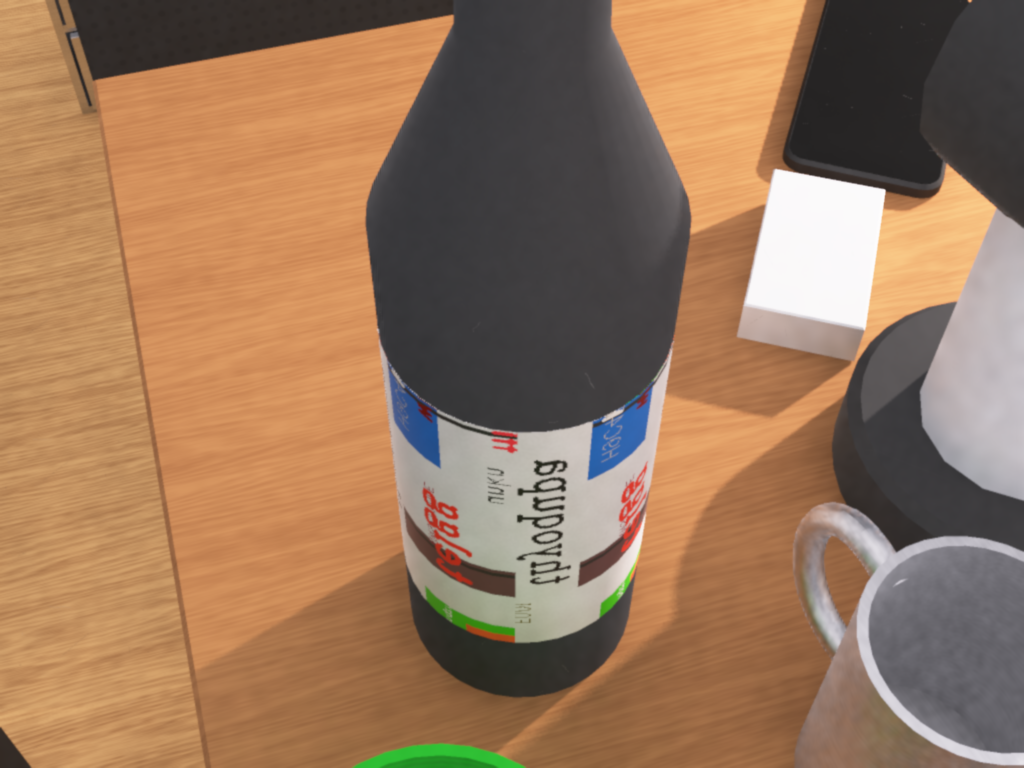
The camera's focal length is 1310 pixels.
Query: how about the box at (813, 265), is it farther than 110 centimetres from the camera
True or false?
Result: false
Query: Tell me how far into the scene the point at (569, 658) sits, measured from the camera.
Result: approximately 41.4 centimetres
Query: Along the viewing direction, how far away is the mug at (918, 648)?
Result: approximately 40.7 centimetres
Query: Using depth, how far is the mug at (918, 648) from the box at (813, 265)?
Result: approximately 17.2 centimetres
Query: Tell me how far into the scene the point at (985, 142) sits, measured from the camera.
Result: approximately 35.2 centimetres
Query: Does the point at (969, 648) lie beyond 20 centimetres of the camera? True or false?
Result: true
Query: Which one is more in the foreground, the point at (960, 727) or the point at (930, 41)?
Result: the point at (960, 727)
